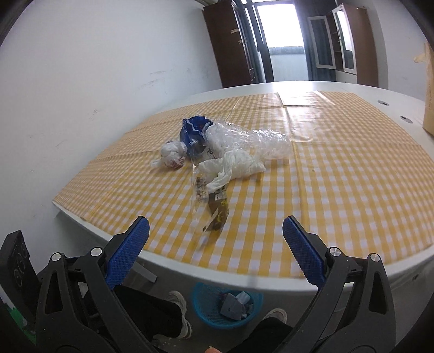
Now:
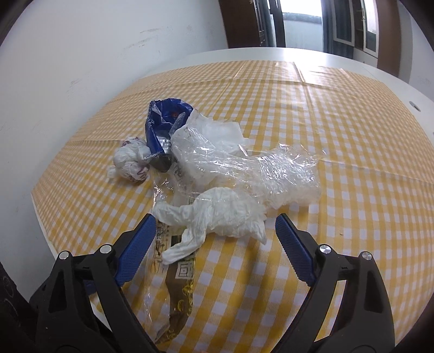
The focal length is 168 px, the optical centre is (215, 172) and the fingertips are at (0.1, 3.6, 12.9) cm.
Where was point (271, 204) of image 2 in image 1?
[265, 158]
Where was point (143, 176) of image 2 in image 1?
[182, 162]
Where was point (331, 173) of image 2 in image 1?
[301, 146]
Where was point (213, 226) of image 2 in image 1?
[235, 166]
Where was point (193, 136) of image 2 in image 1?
[219, 127]
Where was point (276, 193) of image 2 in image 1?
[268, 152]
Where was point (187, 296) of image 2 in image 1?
[224, 206]
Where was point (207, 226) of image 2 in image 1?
[232, 166]
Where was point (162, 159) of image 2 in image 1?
[198, 145]
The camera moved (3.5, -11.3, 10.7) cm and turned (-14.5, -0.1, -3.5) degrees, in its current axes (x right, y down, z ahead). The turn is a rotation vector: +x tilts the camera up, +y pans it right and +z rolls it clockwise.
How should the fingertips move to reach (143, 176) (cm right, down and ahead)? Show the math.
In image 1: (182, 162)
Lens distortion: small
With the camera's turn undone = (182, 162) rotated by (14.5, 0.1, 3.5) degrees = (183, 116)
Shift in y = 116 − 176 = -60 px
Pixels from centre = 116 − 172 = -56 px
Depth = (focal length × move down − pixels from centre × move ahead) / shift = (168 × (-11.3) − (-56) × 10.7) / (-60) = (-1898.4 − (-599.2)) / (-60) = -1299.2 / (-60) = 21.7 cm
Right of the camera ≈ -10.0 cm
Down from the camera ≈ 0.6 cm
Offset = (right, down, depth) − fingertips = (-10.0, 0.6, 21.7) − (0.1, 3.6, 12.9) = (-10.1, -3.0, 8.8) cm
Between the fingers? no
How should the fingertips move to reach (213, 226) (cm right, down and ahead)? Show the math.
In image 1: (235, 166)
Lens distortion: small
With the camera's turn undone = (235, 166) rotated by (14.5, 0.1, 3.5) degrees = (238, 123)
Shift in y = 123 − 226 = -103 px
Pixels from centre = 123 − 172 = -49 px
Depth = (focal length × move down − pixels from centre × move ahead) / shift = (168 × (-11.3) − (-49) × 10.7) / (-103) = (-1898.4 − (-524.3)) / (-103) = -1374.1 / (-103) = 13.3 cm
Right of the camera ≈ -0.2 cm
Down from the camera ≈ 4.5 cm
Offset = (right, down, depth) − fingertips = (-0.2, 4.5, 13.3) − (0.1, 3.6, 12.9) = (-0.3, 0.9, 0.4) cm
Between the fingers? yes
